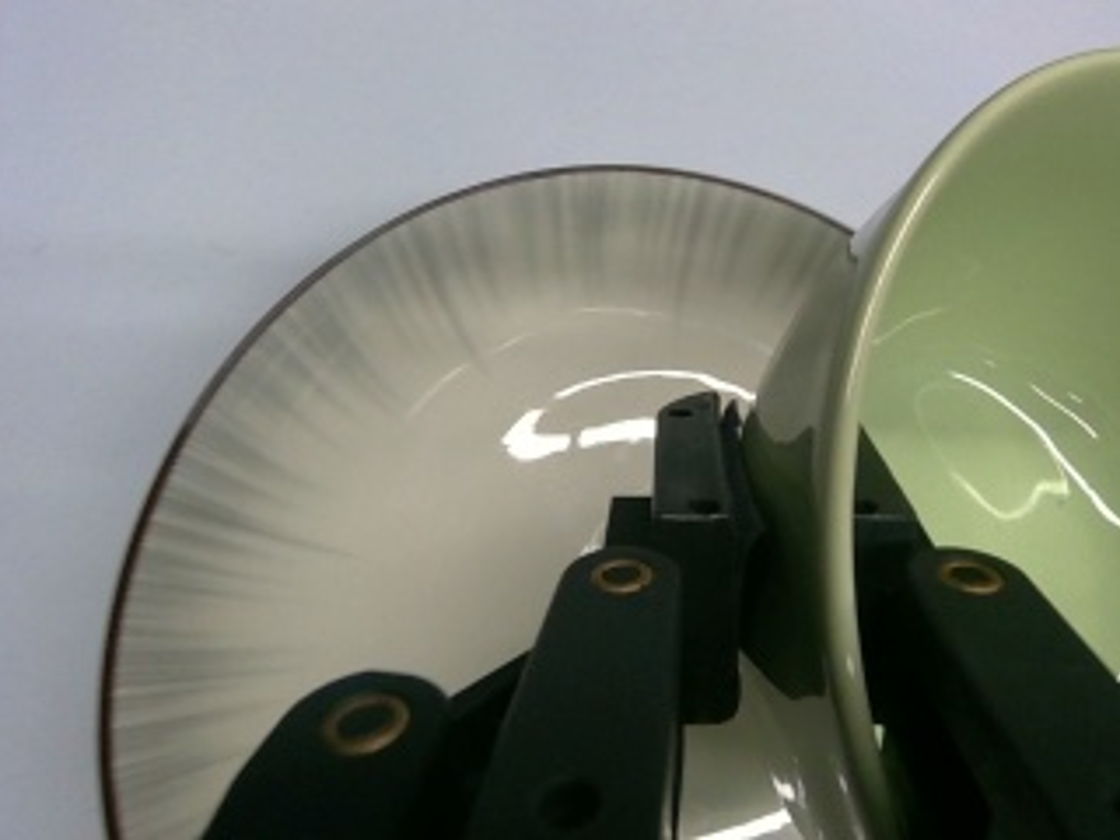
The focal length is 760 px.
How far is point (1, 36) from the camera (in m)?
0.154
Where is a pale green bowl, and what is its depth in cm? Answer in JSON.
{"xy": [1111, 344], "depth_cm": 16.4}
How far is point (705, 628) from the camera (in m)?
0.080
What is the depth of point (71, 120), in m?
0.154
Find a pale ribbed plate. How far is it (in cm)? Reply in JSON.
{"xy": [414, 439], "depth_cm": 14.8}
